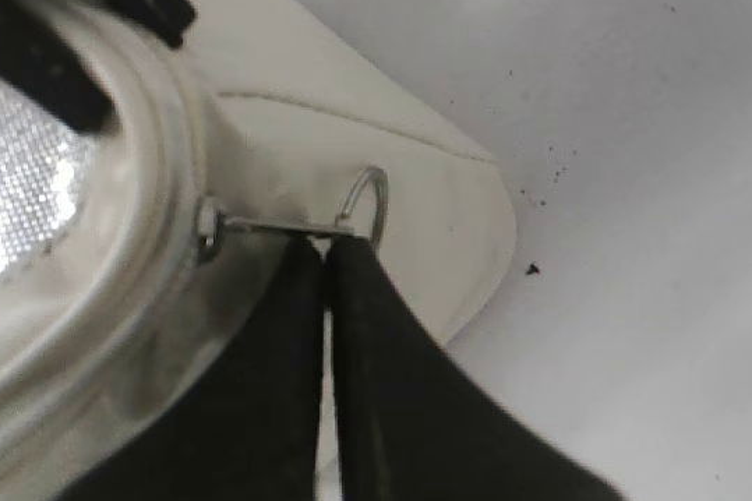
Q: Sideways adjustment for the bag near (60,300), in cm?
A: left 3.9 cm
